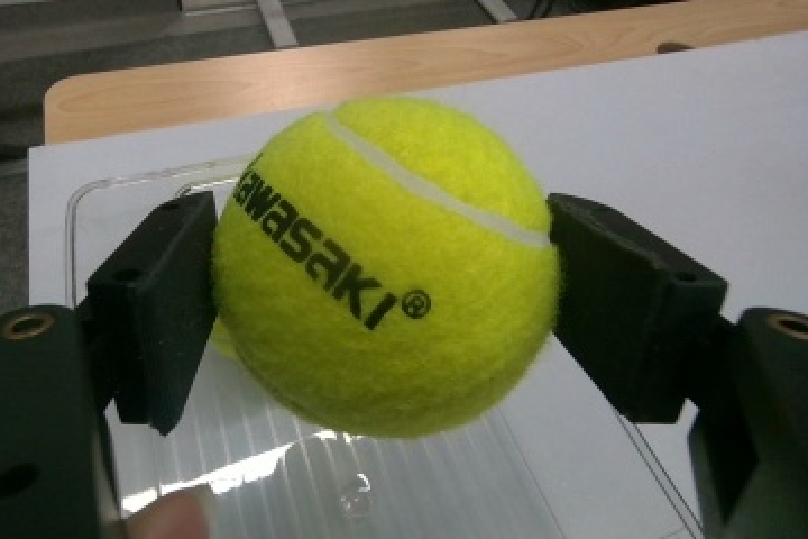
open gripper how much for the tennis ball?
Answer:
67 mm
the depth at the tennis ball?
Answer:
81 mm
